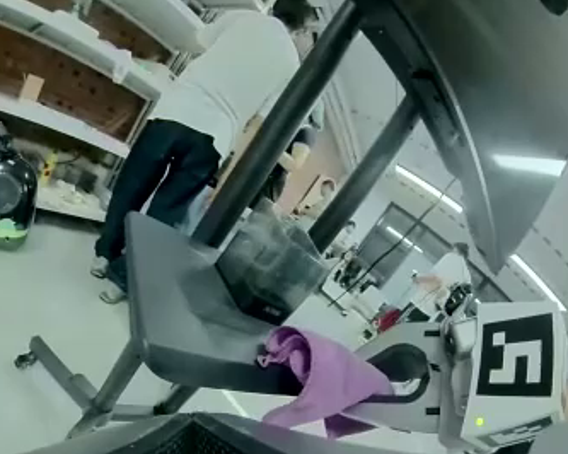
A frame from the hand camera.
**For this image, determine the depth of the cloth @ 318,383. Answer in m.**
0.174

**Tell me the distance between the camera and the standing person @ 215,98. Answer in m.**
0.891

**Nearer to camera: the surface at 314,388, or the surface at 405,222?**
surface at 314,388

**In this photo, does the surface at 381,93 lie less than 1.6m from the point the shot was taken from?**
No

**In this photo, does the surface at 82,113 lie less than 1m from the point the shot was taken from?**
No

